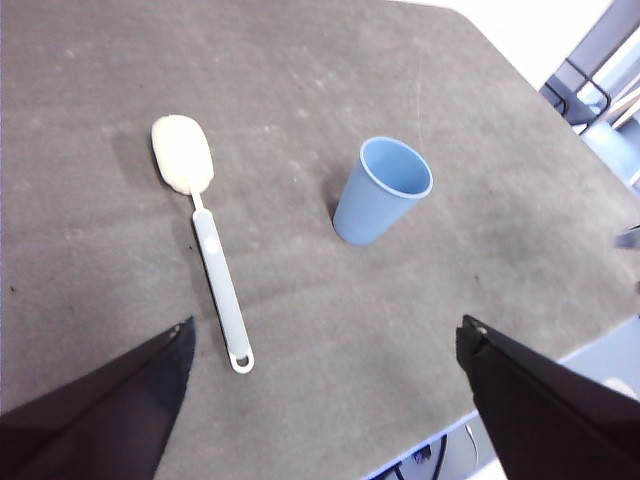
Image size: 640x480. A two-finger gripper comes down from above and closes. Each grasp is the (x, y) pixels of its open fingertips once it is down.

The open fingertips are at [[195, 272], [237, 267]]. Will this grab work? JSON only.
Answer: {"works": false, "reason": "off_balance"}

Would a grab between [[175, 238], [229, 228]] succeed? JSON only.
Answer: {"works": true}

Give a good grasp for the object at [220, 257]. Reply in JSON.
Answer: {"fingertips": [[184, 242], [224, 236]]}

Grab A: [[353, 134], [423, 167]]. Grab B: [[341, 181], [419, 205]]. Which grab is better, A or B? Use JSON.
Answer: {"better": "B", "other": "misses"}

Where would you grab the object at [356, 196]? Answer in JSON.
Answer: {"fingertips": [[348, 159], [420, 208]]}

